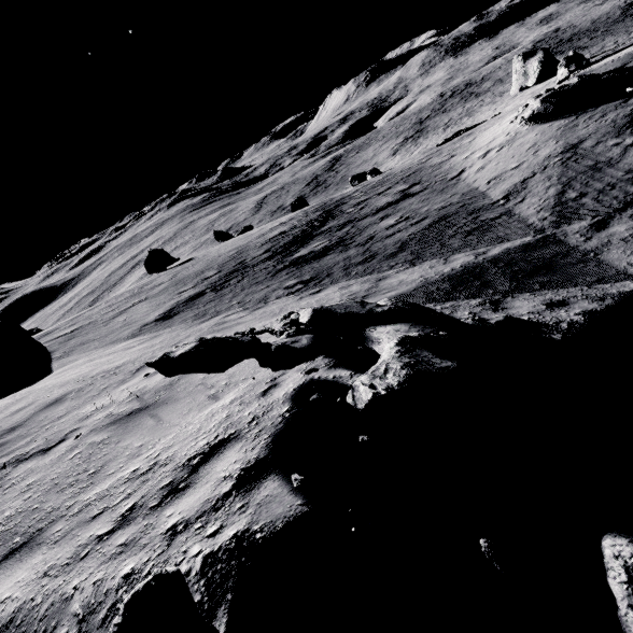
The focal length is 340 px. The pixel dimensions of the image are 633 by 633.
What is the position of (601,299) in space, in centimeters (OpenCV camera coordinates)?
(521, -32, 649)

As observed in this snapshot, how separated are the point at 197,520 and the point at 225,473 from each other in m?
0.55

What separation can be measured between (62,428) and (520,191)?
53.5 feet

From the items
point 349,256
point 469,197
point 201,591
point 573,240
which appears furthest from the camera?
point 469,197

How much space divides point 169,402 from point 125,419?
76 centimetres

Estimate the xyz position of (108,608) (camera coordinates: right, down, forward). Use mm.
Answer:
(-1359, 1897, 2248)

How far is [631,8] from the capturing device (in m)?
64.4

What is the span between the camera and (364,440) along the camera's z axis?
2.48 m

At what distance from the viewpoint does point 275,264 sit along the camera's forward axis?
16536 mm

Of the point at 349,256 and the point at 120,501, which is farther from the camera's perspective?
the point at 349,256

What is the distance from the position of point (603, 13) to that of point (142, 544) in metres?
110

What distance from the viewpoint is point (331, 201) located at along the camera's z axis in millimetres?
24770

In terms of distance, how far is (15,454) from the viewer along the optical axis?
625 centimetres

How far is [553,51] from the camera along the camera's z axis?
6419 centimetres

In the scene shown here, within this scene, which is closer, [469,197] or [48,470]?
[48,470]

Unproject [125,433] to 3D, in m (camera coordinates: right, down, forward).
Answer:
(-3.06, 1.86, 5.45)

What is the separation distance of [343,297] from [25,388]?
34.0 ft

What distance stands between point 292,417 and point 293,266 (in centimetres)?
1193

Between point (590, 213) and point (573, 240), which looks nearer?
point (573, 240)

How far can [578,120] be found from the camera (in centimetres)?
1608

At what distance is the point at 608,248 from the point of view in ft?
29.7

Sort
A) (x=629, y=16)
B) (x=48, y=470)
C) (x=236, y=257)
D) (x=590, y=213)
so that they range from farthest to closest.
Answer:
(x=629, y=16), (x=236, y=257), (x=590, y=213), (x=48, y=470)

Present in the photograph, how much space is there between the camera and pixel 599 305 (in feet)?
20.2
